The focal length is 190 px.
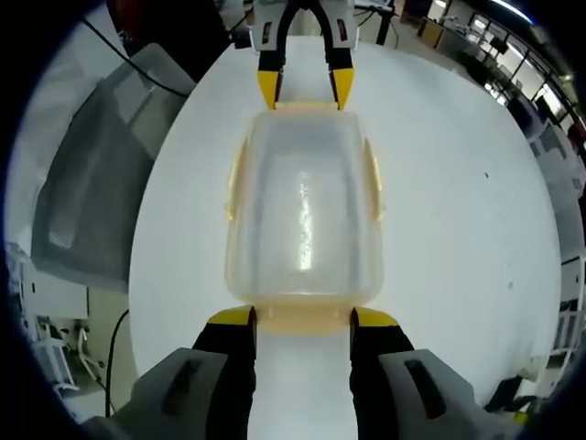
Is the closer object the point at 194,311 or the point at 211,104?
the point at 194,311

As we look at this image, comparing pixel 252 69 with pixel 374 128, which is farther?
pixel 252 69

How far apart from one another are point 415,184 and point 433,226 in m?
0.060

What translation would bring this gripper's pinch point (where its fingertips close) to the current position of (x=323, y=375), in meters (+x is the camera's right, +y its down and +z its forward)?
(0.012, 0.103, 0.028)

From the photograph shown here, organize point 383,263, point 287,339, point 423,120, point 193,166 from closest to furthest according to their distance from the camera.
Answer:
1. point 287,339
2. point 383,263
3. point 193,166
4. point 423,120

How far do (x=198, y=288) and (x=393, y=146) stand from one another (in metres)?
0.308

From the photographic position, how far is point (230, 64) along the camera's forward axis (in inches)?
12.75

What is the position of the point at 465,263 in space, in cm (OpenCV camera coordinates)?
(22.0, 5.4, 18.6)

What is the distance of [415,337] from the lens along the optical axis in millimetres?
163

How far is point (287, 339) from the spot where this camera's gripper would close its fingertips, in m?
0.077

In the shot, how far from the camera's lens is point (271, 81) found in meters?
0.151

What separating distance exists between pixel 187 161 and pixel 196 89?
0.702 ft

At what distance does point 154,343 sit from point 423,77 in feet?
2.488

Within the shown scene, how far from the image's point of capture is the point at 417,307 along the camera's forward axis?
0.174 m

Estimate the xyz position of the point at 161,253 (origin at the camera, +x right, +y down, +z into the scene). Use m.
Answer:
(-0.173, 0.038, 0.195)

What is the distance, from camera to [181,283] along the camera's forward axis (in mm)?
185

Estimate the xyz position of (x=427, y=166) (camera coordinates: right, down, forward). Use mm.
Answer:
(182, -82, 229)

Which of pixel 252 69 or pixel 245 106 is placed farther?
pixel 252 69

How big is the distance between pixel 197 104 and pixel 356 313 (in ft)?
1.292

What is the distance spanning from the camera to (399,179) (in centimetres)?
22.1

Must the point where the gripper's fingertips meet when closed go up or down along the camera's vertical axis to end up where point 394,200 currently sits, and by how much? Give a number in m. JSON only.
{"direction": "up", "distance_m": 0.083}

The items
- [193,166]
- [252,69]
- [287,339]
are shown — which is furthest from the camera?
[252,69]

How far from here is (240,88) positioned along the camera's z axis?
283 mm

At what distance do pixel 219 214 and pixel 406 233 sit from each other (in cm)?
21.5

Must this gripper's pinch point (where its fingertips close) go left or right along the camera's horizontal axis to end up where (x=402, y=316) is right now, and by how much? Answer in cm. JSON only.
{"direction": "right", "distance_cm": 9.9}

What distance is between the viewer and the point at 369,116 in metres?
0.255

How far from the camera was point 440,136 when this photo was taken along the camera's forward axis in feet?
0.823
